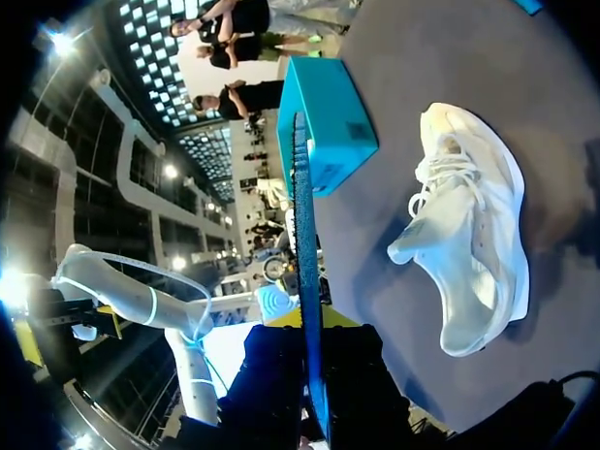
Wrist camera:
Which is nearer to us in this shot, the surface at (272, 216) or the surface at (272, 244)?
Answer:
The surface at (272, 244)
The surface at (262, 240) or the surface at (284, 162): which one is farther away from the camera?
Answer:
The surface at (262, 240)
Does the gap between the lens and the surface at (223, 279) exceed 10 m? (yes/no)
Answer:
No
